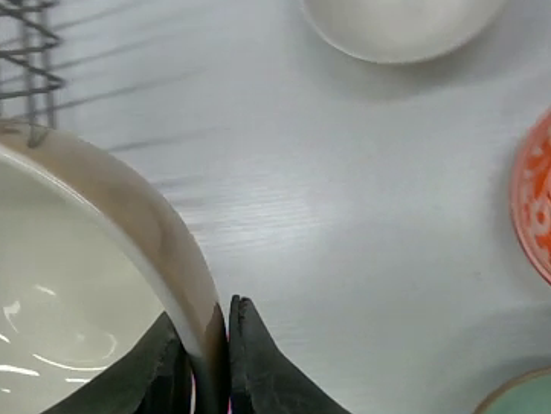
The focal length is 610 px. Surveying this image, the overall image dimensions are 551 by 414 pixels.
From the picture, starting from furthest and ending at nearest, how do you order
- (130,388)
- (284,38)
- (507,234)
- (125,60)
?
(125,60) → (284,38) → (507,234) → (130,388)

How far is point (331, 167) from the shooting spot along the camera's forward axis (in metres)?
0.378

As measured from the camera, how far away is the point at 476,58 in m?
0.358

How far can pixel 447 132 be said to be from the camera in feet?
1.183

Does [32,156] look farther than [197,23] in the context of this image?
No

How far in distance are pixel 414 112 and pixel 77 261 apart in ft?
0.830

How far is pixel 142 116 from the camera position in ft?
1.361

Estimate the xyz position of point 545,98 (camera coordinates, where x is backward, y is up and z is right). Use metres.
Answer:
(-0.347, 0.060, 0.150)

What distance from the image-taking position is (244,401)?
0.083 meters

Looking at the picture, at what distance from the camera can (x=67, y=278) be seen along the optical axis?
0.553 feet

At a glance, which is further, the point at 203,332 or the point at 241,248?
the point at 241,248

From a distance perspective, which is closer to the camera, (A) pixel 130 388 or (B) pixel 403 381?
(A) pixel 130 388

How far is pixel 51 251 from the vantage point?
166mm

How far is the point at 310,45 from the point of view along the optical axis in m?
0.385

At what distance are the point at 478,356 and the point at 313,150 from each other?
0.156 metres

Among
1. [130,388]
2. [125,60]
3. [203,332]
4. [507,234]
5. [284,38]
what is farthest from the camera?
[125,60]

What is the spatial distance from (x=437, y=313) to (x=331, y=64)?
0.536ft

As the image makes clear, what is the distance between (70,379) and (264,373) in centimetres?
10.2

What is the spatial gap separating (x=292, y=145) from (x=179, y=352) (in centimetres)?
29.0

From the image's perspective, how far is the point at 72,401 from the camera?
0.267ft

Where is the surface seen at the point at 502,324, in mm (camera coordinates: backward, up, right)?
(-348, -67, 128)

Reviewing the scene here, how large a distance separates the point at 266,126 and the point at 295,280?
100 mm

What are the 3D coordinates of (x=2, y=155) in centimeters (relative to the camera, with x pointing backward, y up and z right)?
(-10.0, 0.9, -4.6)
